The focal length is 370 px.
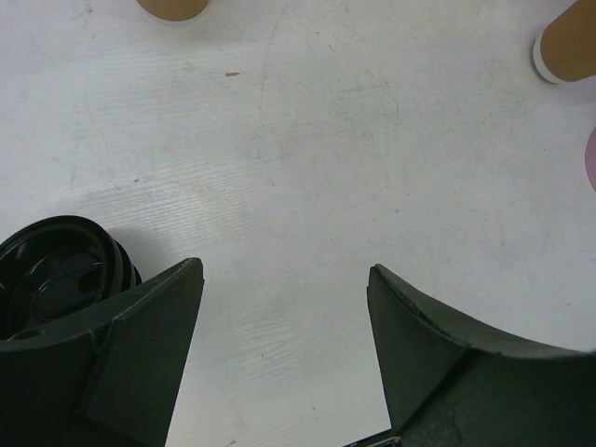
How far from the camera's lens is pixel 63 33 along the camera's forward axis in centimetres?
29.4

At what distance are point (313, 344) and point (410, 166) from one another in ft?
0.622

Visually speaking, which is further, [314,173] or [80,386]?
[314,173]

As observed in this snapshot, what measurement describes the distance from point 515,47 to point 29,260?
47.6 centimetres

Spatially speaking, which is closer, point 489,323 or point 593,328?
point 489,323

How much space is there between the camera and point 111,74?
0.300 m

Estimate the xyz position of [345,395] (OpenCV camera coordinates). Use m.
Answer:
(0.045, 0.151, 0.329)

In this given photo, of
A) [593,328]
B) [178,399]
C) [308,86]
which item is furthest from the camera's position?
[593,328]

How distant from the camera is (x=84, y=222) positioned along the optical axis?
0.713 feet

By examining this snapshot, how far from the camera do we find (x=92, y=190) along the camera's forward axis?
0.294 metres

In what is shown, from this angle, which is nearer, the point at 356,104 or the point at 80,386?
the point at 80,386

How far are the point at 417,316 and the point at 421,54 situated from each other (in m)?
0.345

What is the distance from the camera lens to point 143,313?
0.309 feet

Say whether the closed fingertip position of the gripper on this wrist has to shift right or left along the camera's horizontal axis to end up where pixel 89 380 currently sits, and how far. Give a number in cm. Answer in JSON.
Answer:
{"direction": "left", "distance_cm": 3.5}

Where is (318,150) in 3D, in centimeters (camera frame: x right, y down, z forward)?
(2.1, -7.0, 33.4)

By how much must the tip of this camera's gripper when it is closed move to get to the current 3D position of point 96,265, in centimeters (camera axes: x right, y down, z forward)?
(-11.6, 0.6, 7.1)

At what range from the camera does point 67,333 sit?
73 millimetres

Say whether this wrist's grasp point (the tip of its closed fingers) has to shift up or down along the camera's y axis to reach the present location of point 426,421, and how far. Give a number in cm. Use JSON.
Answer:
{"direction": "down", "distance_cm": 2.6}

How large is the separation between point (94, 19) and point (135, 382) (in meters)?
0.323

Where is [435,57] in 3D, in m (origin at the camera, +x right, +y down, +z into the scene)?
(0.139, -0.170, 0.362)

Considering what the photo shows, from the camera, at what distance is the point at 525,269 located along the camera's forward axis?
1.223ft

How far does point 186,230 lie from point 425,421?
25.9 centimetres

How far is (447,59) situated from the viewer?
0.365 meters

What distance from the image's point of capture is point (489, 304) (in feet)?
1.189

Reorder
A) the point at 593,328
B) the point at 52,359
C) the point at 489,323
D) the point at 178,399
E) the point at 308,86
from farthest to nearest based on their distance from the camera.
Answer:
1. the point at 593,328
2. the point at 489,323
3. the point at 308,86
4. the point at 178,399
5. the point at 52,359

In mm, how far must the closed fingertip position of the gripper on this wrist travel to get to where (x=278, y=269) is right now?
174

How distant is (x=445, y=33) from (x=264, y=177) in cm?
23.9
